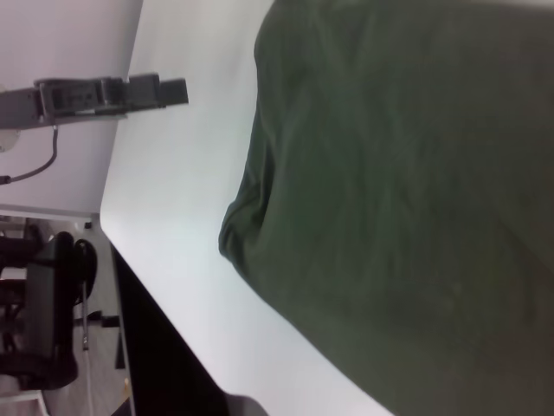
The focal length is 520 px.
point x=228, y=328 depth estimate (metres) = 0.451
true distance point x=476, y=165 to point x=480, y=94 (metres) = 0.036
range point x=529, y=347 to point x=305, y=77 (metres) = 0.217
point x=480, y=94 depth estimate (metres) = 0.268
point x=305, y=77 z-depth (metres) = 0.360
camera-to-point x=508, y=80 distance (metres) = 0.258
